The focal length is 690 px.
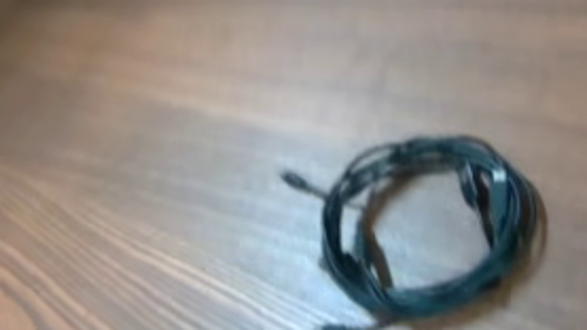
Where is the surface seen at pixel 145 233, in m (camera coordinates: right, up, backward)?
(-0.129, -0.060, -0.608)

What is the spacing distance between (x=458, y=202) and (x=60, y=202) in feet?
1.34

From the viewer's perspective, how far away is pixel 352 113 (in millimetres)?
567

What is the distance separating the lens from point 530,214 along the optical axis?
44.7cm

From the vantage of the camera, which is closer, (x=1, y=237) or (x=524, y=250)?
(x=524, y=250)

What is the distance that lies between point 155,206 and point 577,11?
0.39 meters

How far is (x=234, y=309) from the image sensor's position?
519mm

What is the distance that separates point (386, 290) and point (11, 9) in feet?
2.54

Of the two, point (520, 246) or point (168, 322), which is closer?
point (520, 246)

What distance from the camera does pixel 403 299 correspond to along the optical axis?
0.45 metres

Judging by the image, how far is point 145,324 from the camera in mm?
554

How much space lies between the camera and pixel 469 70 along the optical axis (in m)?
0.53

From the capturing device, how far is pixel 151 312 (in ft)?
1.83

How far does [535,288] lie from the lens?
42.2 centimetres

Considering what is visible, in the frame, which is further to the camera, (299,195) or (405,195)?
(299,195)

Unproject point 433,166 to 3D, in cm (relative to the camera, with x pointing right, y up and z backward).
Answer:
(10.2, 0.0, -50.2)

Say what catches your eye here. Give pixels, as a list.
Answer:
- cables (424,299)
